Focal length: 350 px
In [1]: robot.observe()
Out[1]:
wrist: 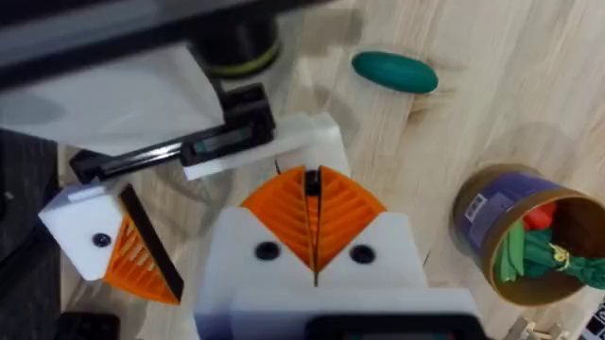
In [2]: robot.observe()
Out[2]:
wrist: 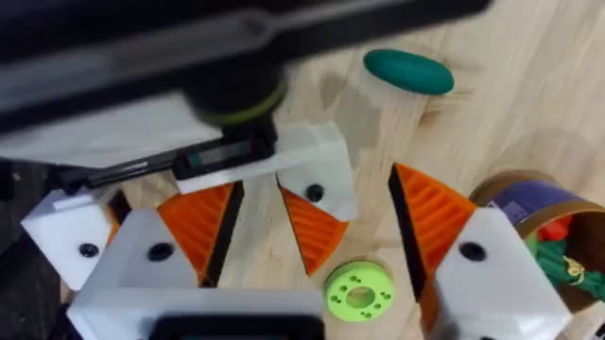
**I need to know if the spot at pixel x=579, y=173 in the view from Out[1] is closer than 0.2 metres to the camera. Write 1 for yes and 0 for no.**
0

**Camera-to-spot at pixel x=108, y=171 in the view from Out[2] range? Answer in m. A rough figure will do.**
Depth: 0.18 metres.

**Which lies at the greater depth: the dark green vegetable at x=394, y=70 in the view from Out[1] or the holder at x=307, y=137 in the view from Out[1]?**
Probably the dark green vegetable.

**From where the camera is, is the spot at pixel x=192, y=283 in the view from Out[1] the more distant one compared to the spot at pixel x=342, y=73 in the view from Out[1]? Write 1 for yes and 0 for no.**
1

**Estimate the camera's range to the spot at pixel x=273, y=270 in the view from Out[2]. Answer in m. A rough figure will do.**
Somewhere near 0.43 metres.

